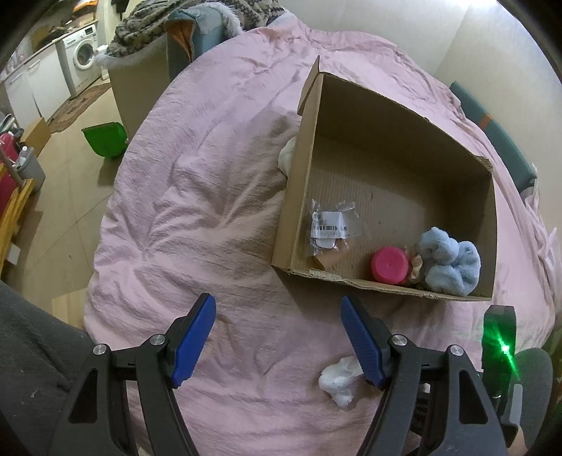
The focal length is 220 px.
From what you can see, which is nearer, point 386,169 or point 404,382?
point 404,382

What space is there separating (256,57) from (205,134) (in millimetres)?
330

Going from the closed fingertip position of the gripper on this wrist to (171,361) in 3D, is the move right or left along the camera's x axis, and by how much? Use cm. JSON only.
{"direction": "left", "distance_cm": 4.0}

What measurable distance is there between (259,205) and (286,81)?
0.367 m

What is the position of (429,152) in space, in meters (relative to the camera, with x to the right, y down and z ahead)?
(0.197, -0.112, 0.215)

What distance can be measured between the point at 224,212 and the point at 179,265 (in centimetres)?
8.5

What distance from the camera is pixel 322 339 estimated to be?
196 millimetres

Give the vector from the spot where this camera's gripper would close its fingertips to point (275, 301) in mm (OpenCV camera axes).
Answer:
(-3, 25, 69)

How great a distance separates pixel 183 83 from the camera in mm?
273

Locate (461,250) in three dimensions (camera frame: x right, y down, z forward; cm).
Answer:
(20.5, 1.4, 17.9)

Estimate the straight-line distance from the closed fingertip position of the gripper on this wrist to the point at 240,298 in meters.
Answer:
0.076

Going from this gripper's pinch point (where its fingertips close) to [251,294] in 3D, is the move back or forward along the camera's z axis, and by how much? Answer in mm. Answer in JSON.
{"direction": "forward", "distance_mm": 68}

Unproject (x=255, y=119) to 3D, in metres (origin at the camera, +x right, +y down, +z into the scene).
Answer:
(-0.038, -0.195, 0.315)

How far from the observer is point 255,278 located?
208mm

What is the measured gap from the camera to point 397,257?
22.0 cm

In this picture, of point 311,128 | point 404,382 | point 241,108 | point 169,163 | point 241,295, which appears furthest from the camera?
point 241,108

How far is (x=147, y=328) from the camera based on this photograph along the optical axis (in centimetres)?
16.8

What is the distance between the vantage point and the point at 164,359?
0.065 metres

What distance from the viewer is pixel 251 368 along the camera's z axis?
0.175m

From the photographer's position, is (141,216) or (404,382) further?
(141,216)

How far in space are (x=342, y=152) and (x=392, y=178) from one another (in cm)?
8.2

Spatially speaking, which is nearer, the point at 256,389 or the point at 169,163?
the point at 256,389

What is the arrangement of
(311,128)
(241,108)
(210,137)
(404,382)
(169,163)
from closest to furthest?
1. (404,382)
2. (311,128)
3. (169,163)
4. (210,137)
5. (241,108)

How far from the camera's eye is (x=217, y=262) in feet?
0.683

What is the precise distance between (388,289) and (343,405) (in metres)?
0.129

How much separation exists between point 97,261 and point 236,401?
22.1 centimetres

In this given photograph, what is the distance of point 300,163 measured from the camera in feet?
0.563
